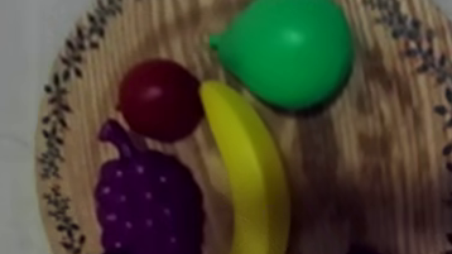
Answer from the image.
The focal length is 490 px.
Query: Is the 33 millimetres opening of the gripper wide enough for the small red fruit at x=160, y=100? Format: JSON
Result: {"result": false}
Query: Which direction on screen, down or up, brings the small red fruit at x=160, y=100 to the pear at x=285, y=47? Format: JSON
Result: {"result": "up"}
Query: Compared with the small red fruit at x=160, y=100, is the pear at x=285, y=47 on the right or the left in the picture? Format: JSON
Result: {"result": "right"}
